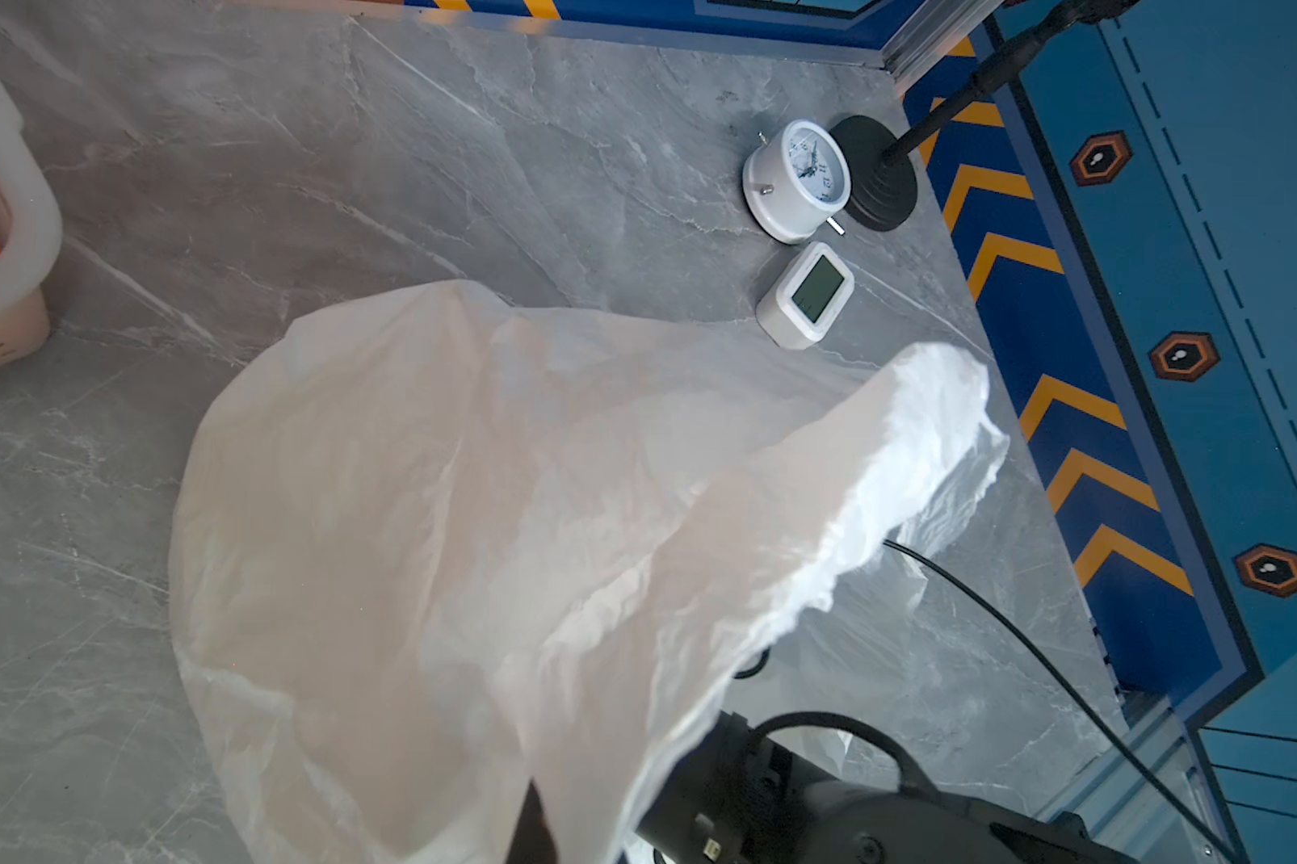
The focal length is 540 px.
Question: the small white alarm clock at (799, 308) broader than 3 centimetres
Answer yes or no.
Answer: Yes

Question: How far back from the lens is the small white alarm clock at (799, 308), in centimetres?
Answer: 44.6 centimetres

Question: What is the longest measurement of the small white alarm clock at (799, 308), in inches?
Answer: 3.7 inches

